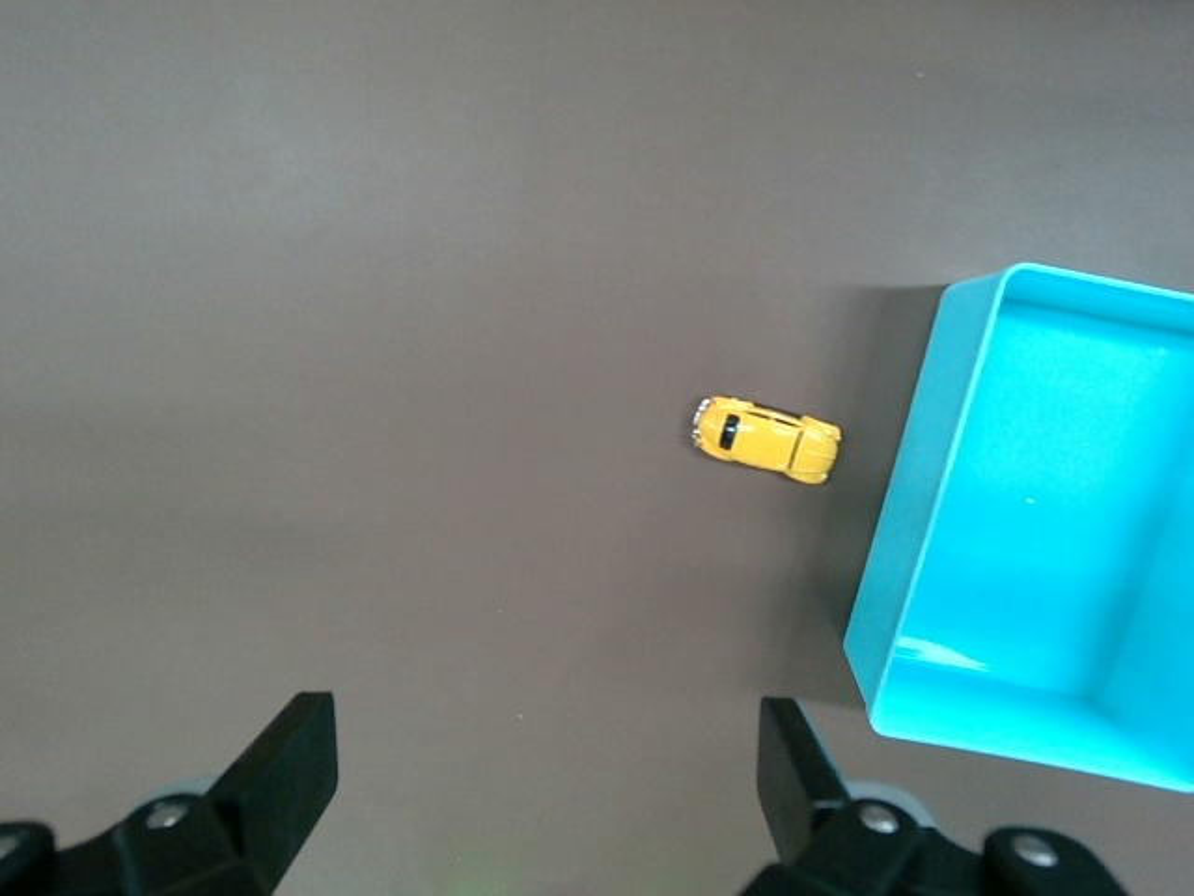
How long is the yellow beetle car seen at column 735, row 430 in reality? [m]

0.105

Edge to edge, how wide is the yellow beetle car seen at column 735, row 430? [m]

0.043

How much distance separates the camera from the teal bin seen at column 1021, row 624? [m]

0.572

